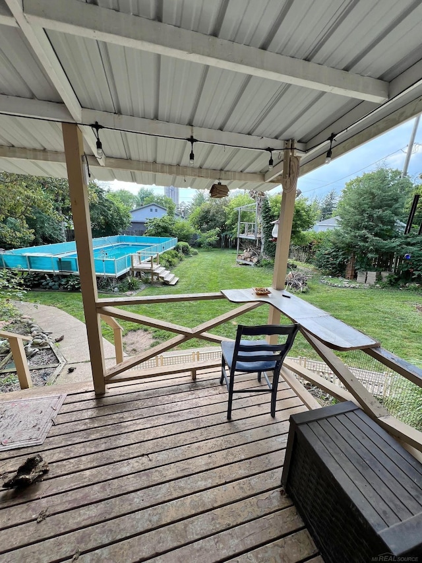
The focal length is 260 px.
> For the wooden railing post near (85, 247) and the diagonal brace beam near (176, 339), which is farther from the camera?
diagonal brace beam
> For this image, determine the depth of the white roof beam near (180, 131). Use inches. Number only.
101.6
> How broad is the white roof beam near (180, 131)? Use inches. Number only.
4.6
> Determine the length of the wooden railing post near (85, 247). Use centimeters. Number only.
262.6
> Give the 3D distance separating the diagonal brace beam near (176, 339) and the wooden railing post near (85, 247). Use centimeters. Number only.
138.6
